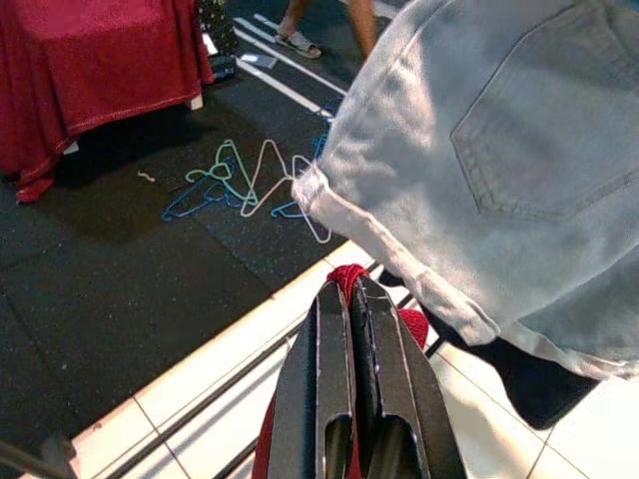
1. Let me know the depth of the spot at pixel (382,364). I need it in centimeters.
About 7.5 cm
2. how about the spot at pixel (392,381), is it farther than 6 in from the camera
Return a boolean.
False
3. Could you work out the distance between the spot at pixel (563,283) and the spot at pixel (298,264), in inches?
About 34.2 in
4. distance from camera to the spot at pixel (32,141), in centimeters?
About 109.4 cm
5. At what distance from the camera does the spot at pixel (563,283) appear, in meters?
About 0.258 m
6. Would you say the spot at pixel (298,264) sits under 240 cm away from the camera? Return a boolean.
True
